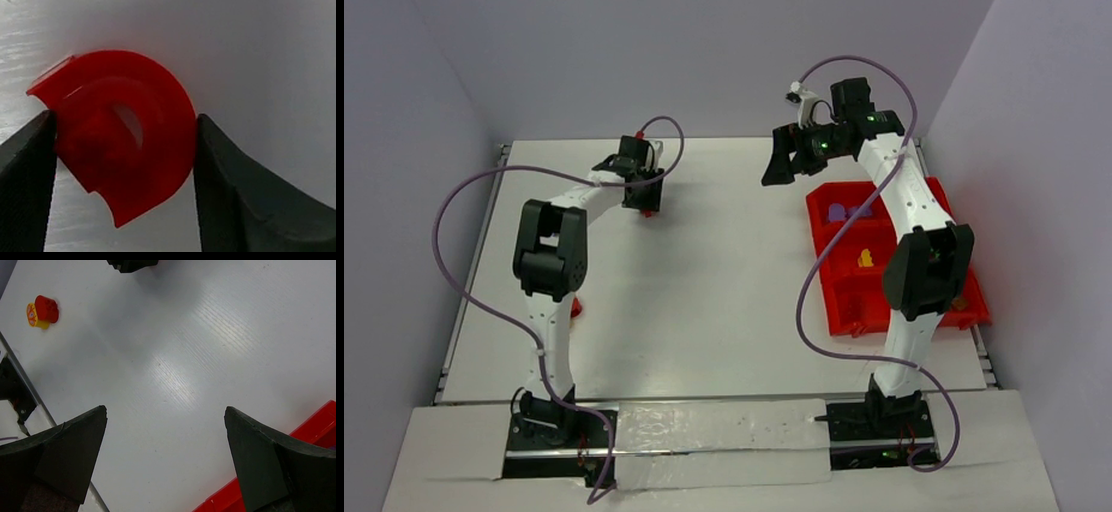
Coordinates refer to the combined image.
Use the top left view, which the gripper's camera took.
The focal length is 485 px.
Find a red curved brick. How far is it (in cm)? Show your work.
Position in the image: (133, 146)
Endpoints: (75, 55), (172, 195)
Size in the image = √((172 − 75)² + (195 − 55)²) = 170 px
True size ≈ 5.0 cm
Depth = focal length × true size / size in the image = 485 × 5.0 / 170 = 14.3 cm
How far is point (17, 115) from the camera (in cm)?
15.1
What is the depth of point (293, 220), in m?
0.070
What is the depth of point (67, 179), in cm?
15.7
